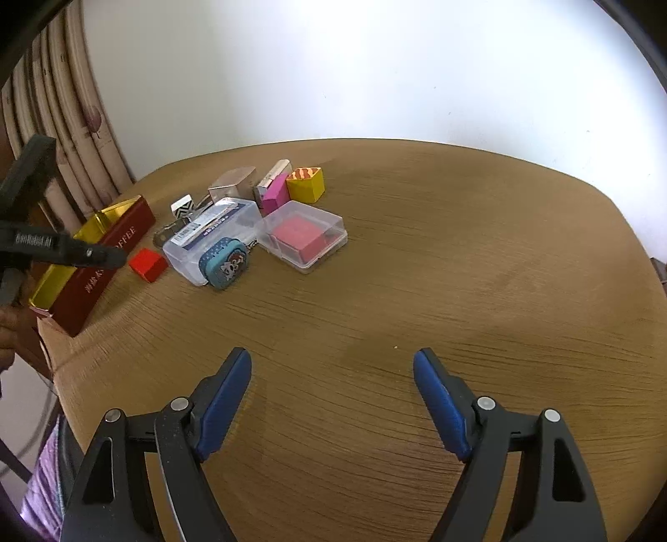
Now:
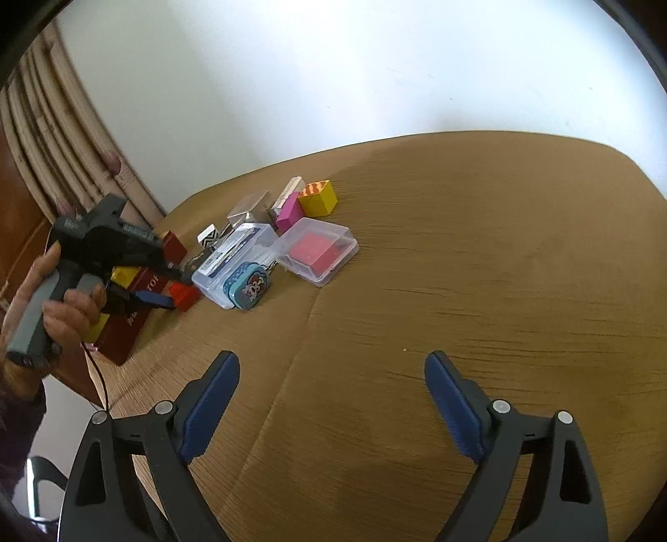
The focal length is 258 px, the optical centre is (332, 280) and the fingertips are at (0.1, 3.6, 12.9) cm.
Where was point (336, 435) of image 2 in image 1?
[316, 428]
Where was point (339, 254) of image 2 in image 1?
[328, 243]
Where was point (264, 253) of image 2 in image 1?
[244, 231]
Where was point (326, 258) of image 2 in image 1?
[315, 245]
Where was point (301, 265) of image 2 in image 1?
[289, 249]
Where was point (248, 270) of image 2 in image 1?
[229, 246]
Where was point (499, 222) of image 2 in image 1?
[482, 235]
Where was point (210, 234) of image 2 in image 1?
[186, 204]
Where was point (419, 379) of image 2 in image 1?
[402, 376]
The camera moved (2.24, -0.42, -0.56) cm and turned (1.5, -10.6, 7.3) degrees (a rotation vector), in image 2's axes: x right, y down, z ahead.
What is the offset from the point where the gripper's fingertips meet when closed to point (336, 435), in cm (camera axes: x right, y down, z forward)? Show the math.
Match in image 1: (316, 428)
Lens distortion: large, but it mostly cancels out here
Without the rotation = (316, 428) rotated by (-1.5, 10.6, -7.3) degrees = (384, 437)
Disparity in x = 384 − 336 = 48 px
Pixels from centre = 384 − 332 = 52 px
Depth = (focal length × move right − pixels from centre × move ahead) ÷ disparity = (258 × 2.24 − 52 × (-0.56)) ÷ 48 = (577.92 − (-29.12)) ÷ 48 = 607.04 ÷ 48 = 12.6 cm
Right of the camera ≈ 0.2 cm
Down from the camera ≈ 8.7 cm
From the fingertips = (right, down, depth) − fingertips = (0.2, 8.7, 12.6) − (0.1, 3.6, 12.9) = (0.1, 5.1, -0.3) cm
Between the fingers? no
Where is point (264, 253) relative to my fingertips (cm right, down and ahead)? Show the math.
Match in image 1: (244, 231)
Lens distortion: too large to triangulate
Depth by eye ≈ 24.0 cm
Right of the camera ≈ -6.5 cm
Down from the camera ≈ -2.6 cm
From the fingertips = (right, down, depth) − fingertips = (-6.5, -2.6, 24.0) − (0.1, 3.6, 12.9) = (-6.6, -6.2, 11.1) cm
Between the fingers? no
